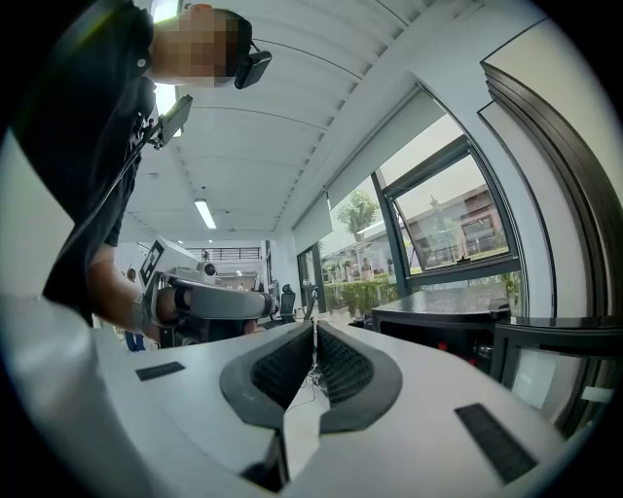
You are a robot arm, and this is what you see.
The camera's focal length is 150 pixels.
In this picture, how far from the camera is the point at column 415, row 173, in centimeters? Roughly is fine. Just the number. 100
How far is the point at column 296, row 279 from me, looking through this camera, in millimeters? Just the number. 3418
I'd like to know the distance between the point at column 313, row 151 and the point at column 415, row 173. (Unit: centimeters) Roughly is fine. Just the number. 140
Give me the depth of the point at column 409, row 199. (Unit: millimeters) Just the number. 1165
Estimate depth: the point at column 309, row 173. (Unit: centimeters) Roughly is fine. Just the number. 208
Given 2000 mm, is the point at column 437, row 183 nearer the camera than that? yes
